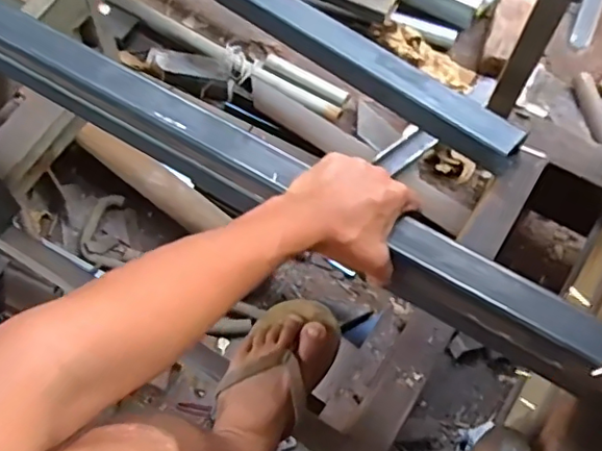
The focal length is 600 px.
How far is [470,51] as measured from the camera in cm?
126.7

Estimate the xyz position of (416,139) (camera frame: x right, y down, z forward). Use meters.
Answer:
(0.196, -0.145, 1.113)

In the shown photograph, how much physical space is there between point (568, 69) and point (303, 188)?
94.1 centimetres

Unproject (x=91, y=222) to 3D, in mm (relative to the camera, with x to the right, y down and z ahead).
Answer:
(-371, -5, 1041)

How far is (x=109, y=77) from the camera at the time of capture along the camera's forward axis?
24.13 inches

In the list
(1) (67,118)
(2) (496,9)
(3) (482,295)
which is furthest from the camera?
(2) (496,9)

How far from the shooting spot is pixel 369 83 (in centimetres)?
102.9

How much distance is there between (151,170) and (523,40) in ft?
1.983

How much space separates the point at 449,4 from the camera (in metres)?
1.288

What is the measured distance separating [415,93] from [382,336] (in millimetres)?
343

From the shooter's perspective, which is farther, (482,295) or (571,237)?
(571,237)

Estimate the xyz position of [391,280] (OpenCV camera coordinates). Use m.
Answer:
(0.079, 0.051, 0.550)

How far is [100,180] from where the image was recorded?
111.4 centimetres

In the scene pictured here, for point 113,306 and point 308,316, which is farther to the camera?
point 308,316

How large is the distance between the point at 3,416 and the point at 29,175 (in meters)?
0.683

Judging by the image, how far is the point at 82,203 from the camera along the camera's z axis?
43.02 inches

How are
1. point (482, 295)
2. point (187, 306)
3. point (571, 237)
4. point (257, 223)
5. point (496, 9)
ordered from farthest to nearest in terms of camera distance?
point (496, 9) > point (571, 237) > point (482, 295) > point (257, 223) > point (187, 306)

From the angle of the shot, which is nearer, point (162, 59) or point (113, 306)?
point (113, 306)

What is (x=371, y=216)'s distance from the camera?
52.2 centimetres

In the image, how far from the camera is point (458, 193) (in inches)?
44.64

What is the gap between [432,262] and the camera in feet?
1.766

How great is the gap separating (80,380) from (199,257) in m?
0.124

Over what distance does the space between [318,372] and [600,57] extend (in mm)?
947
